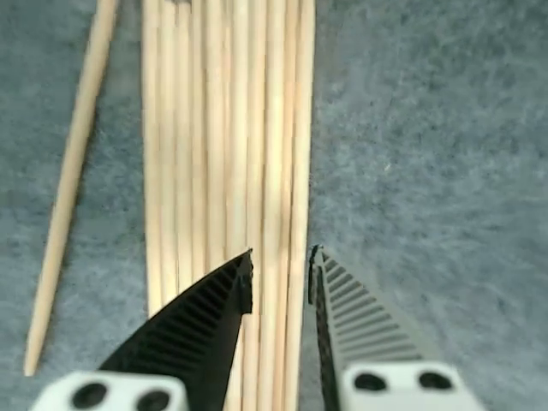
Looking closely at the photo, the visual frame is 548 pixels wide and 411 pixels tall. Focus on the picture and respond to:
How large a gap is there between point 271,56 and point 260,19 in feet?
0.039

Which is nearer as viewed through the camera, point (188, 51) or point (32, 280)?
point (188, 51)

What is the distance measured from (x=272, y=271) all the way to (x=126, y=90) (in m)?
0.081

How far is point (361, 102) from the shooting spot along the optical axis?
0.421 feet

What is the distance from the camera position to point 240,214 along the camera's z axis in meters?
0.136

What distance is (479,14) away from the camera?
0.120 m

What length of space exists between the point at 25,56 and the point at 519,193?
0.177 metres

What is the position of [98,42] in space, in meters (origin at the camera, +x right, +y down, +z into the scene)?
(-0.059, -0.055, 0.131)

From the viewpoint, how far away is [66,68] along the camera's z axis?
0.445ft

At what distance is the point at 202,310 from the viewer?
99 millimetres

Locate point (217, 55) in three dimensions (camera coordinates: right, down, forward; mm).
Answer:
(-19, -49, 127)

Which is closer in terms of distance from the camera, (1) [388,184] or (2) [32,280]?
(1) [388,184]

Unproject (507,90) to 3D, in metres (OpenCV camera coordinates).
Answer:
(0.074, -0.037, 0.124)

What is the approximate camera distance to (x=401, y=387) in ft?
0.233

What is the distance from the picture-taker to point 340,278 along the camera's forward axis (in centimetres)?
10.6

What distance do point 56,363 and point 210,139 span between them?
0.115 m

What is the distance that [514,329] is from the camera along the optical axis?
0.457 ft

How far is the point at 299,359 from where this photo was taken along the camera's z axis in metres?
0.149

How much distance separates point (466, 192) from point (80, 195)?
13.8 cm

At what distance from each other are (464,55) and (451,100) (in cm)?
1.4
